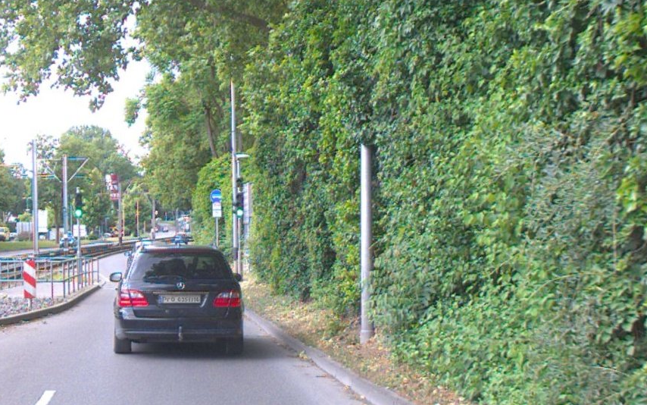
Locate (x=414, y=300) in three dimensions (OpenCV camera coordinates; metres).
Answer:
(0.96, 1.00, 13.16)

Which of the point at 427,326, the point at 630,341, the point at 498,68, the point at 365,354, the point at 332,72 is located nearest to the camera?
the point at 630,341

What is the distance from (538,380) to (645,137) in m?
1.81

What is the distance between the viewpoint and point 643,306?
7064 mm

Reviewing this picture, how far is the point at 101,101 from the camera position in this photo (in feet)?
87.8

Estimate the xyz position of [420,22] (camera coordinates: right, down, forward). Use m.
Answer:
(0.95, -1.71, 12.45)

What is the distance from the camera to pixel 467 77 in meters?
10.7

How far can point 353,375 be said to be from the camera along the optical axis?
1354 cm

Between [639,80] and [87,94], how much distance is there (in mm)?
21517

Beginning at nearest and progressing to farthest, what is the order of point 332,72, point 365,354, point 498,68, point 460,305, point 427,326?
point 498,68 → point 427,326 → point 460,305 → point 365,354 → point 332,72

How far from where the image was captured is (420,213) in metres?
13.7

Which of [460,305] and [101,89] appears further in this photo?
[101,89]

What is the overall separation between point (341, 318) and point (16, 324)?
21.6ft

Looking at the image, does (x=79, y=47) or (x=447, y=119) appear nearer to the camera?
(x=447, y=119)

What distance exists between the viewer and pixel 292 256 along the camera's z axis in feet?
85.5

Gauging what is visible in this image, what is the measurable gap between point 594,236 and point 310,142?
1121cm

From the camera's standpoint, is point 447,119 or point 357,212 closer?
point 447,119

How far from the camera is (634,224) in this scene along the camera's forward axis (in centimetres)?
689

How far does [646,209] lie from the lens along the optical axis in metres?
6.82

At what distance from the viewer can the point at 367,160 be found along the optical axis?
16306mm

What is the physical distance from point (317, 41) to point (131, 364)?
5309mm

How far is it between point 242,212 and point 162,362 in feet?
94.8

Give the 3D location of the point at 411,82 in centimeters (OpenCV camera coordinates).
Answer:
(90, -119, 1296)
